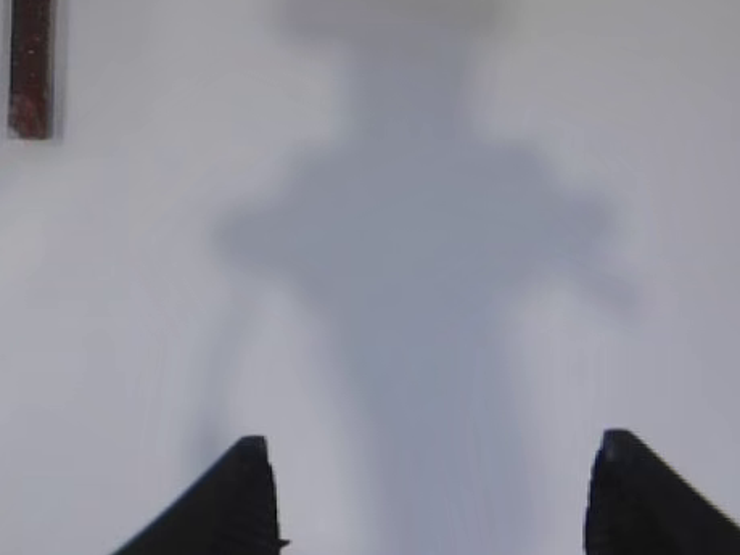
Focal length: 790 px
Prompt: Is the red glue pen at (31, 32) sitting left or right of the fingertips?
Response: left

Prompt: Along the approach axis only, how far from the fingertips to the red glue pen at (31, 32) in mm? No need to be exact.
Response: 242 mm

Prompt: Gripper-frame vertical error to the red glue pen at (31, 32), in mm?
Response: 35 mm up

